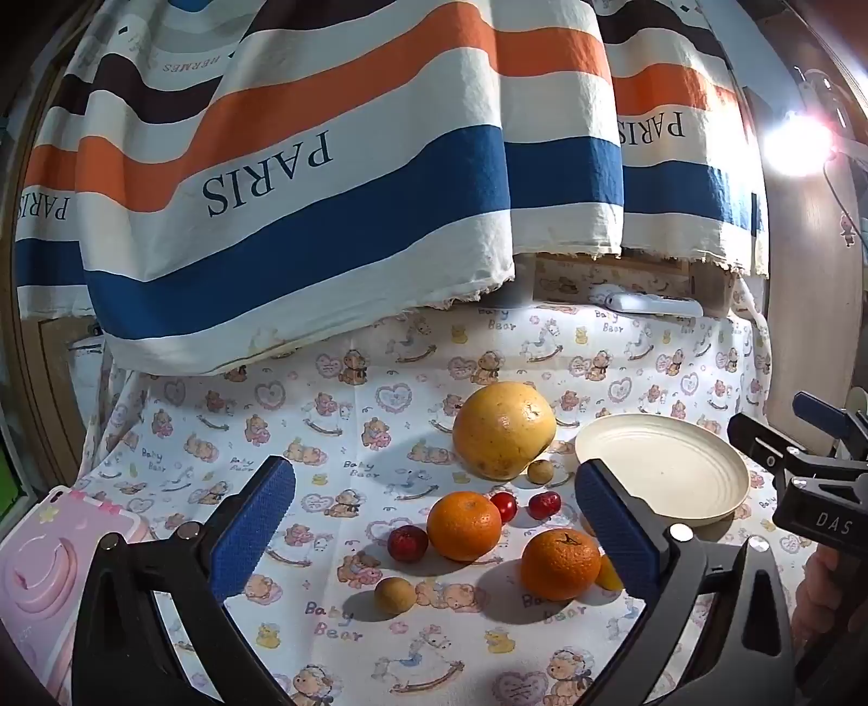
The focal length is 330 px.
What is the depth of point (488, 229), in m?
0.200
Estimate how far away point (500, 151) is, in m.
0.196
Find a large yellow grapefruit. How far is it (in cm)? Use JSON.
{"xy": [504, 425], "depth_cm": 25.3}
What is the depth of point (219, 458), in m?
0.305
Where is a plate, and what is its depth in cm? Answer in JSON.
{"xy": [667, 461], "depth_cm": 27.6}
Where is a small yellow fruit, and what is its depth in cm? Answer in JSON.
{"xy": [393, 594], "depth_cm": 15.3}
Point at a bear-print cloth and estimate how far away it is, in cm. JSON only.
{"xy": [359, 408], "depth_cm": 33.3}
